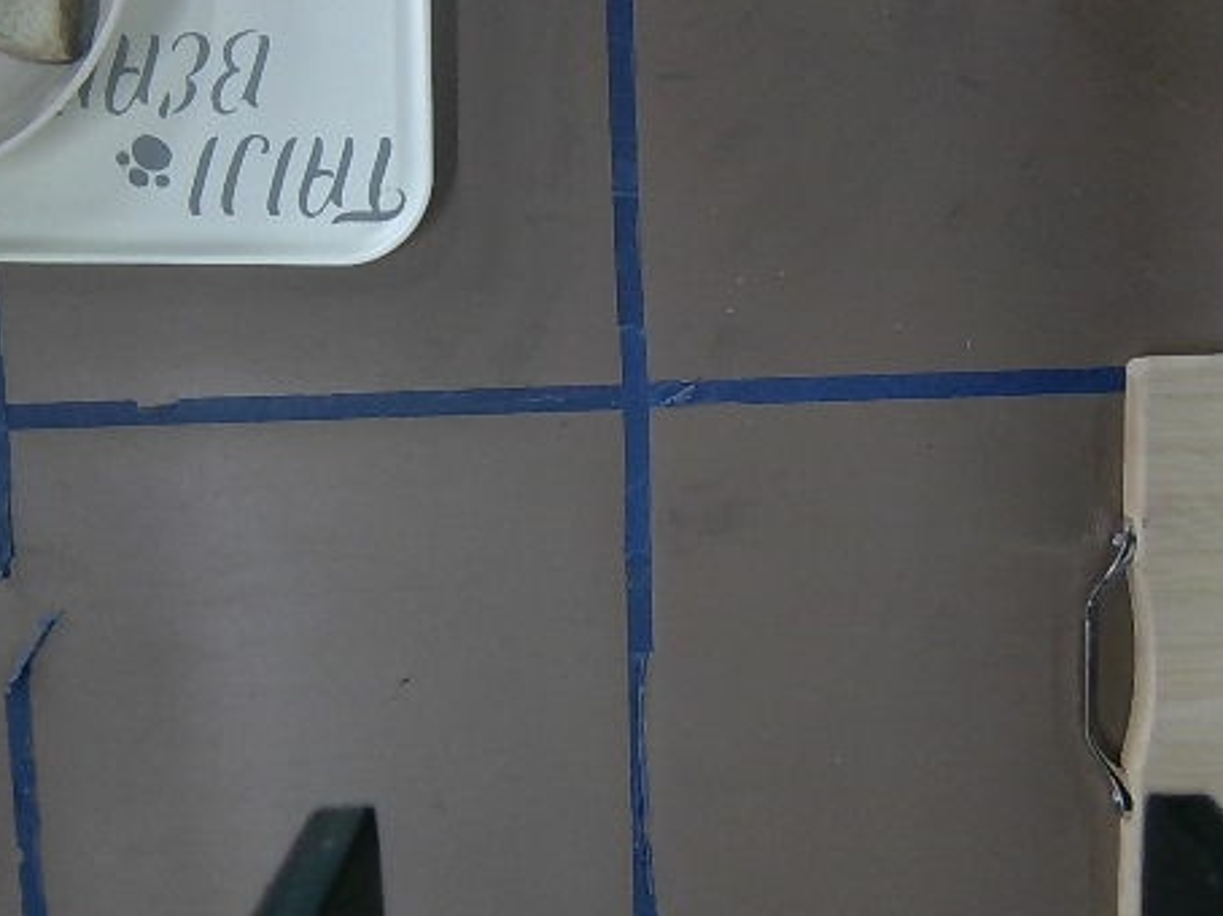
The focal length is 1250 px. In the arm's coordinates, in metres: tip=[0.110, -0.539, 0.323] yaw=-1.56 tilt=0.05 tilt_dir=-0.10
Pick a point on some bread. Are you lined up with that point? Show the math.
Bread: at (28, 12)
Going straight down, the gripper lands at: (690, 491)
Error right in the picture: about -0.232 m
Error up in the picture: about 0.181 m
Picture right, in the arm's axes = (cos(yaw), sin(yaw)) = (cos(-1.56), sin(-1.56)) = (0.011, -1.000)
Picture up, in the arm's axes = (-sin(yaw), cos(yaw)) = (1.000, 0.011)
Move = error right * picture right + error up * picture up = -0.232 * (0.011, -1.000) + 0.181 * (1.000, 0.011) = (0.178, 0.234) m
Goal = tip + move = (0.110, -0.539) + (0.178, 0.234) = (0.288, -0.305) m
Distance to move = sqrt(0.178^2 + 0.234^2) = 0.294 m
Lined up (within 0.02 m)? 0.294 >= 0.02, so no
